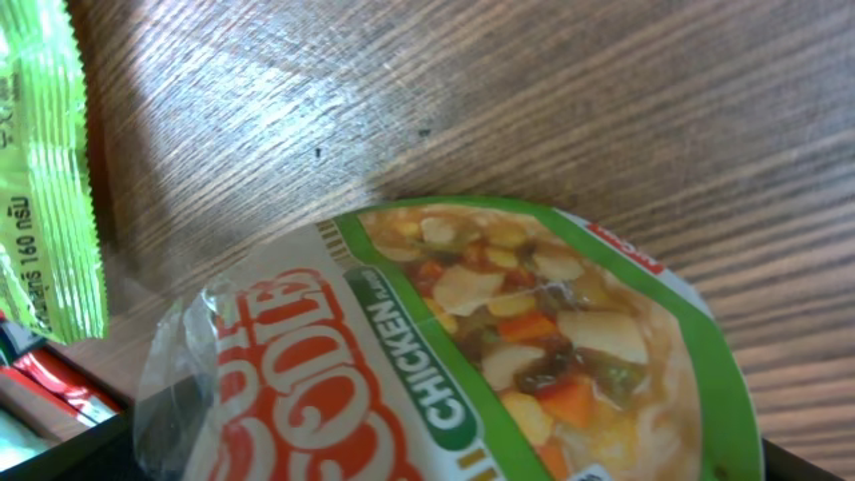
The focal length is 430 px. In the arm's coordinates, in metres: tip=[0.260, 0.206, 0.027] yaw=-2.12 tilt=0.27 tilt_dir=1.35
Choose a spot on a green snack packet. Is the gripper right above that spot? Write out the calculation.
Green snack packet: at (51, 281)
Spot straight below the gripper: (457, 294)
Gap right in the picture ~ -0.125 m
Gap up in the picture ~ -0.001 m
Picture right, in the arm's axes = (cos(yaw), sin(yaw)) = (cos(-2.12), sin(-2.12)) = (-0.522, -0.853)
Picture up, in the arm's axes = (-sin(yaw), cos(yaw)) = (0.853, -0.522)
Move = gap right * picture right + gap up * picture up = -0.125 * (-0.522, -0.853) + (-0.001) * (0.853, -0.522) = (0.064, 0.107) m
Goal = tip + move = (0.260, 0.206) + (0.064, 0.107) = (0.324, 0.313) m
Length of the move = sqrt(0.064**2 + 0.107**2) = 0.125 m
Lined up (within 0.02 m)? 0.125 >= 0.02, so no
